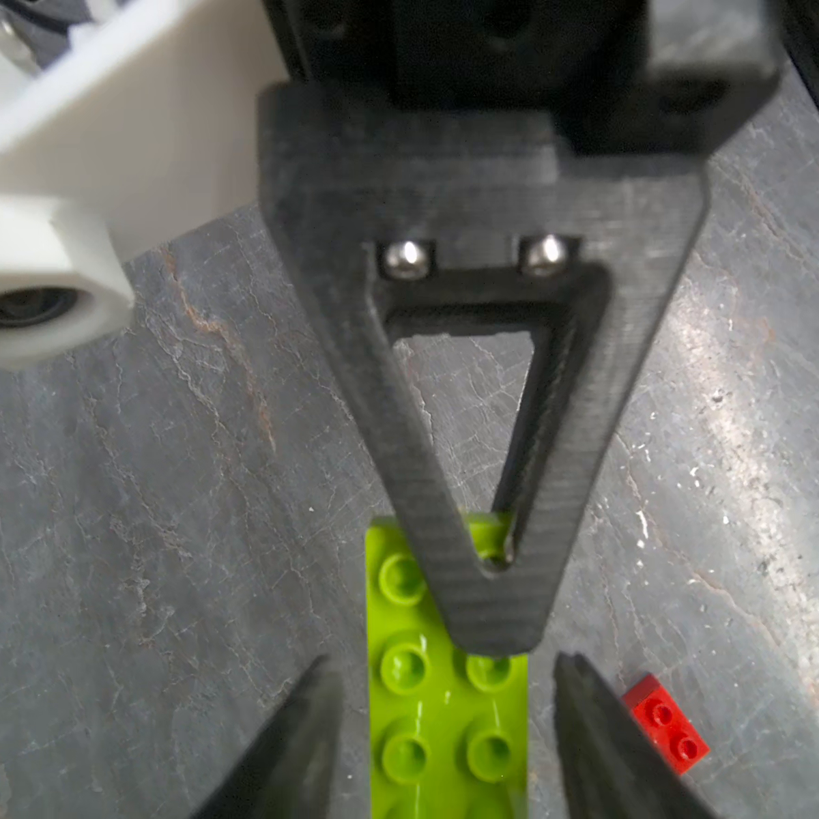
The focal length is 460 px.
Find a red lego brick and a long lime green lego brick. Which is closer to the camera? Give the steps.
Red lego brick: at (649, 701), depth: about 21.7 cm
Long lime green lego brick: at (448, 703), depth: about 8.6 cm
Comparison: 8.6 < 21.7
Closer: long lime green lego brick
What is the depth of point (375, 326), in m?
0.068
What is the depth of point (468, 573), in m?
0.078
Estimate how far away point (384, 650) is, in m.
0.085
